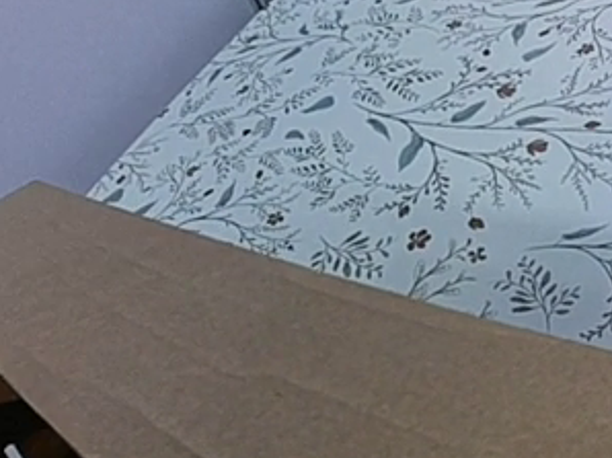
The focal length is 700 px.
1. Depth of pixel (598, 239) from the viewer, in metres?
0.384
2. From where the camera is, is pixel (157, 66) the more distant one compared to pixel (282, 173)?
yes
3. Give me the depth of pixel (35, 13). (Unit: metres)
0.675
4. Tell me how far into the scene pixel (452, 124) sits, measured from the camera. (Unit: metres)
0.516
